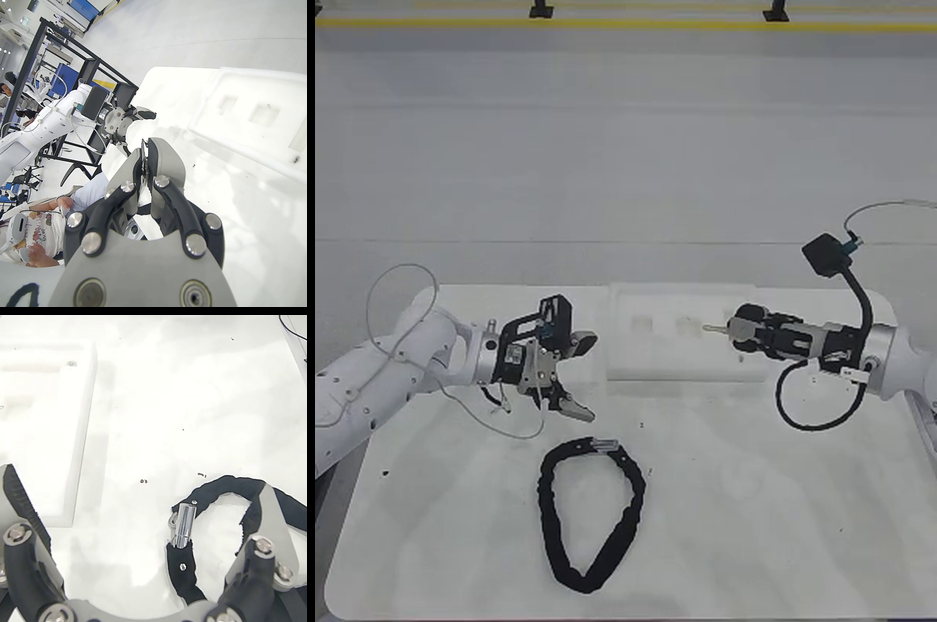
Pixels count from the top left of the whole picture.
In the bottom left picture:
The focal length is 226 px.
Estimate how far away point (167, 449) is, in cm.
32.9
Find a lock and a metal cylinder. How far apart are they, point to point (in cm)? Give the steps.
Lock: at (180, 571), depth ≈ 24.0 cm
Metal cylinder: at (183, 524), depth ≈ 24.7 cm
Gap in the image plane ≈ 5.0 cm
Depth gap = 24.7 − 24.0 = 0.7 cm
Distance = √(gap in the image plane² + depth gap²) = √(5.0² + 0.7²) = 5.0 cm
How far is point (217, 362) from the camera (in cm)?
41.3
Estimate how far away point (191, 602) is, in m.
0.225
